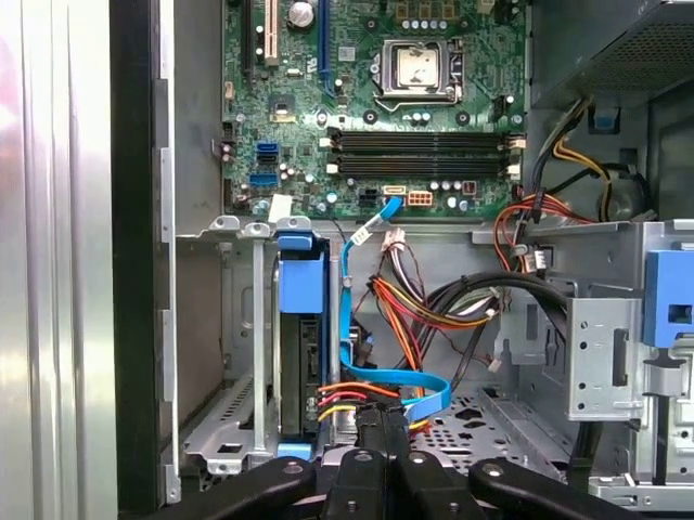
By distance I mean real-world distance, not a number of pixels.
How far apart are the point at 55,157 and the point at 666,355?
1.532 ft

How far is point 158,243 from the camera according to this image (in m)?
0.20

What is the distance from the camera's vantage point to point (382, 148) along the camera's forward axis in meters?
0.35

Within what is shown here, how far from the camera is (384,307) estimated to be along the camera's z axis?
312 millimetres

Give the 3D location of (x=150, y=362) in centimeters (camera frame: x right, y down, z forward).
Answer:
(-9.2, 4.6, 20.0)

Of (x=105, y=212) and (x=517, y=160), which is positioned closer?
(x=517, y=160)

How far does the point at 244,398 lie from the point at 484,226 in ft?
0.78

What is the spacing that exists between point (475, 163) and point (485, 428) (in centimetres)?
20.4

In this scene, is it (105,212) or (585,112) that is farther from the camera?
(105,212)

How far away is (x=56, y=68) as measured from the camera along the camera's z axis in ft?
1.22

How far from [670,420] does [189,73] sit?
0.35m

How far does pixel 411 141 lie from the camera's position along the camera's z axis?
0.35 metres

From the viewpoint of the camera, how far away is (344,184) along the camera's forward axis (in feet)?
1.16

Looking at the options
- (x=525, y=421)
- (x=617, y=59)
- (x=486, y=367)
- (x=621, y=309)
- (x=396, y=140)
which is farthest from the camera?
(x=486, y=367)

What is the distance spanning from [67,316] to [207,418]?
0.20 m

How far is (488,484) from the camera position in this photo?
4.13 inches

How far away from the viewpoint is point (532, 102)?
14.05 inches

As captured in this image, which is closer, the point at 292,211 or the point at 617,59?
the point at 617,59

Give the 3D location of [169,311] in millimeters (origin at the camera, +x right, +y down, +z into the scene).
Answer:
(-85, 22, 206)

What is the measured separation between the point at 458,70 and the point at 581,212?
6.23 inches

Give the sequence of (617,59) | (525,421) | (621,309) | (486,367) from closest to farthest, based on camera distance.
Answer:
1. (621,309)
2. (617,59)
3. (525,421)
4. (486,367)

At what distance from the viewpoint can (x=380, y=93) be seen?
13.91 inches

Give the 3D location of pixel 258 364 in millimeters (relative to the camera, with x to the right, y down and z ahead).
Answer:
(-45, 51, 219)
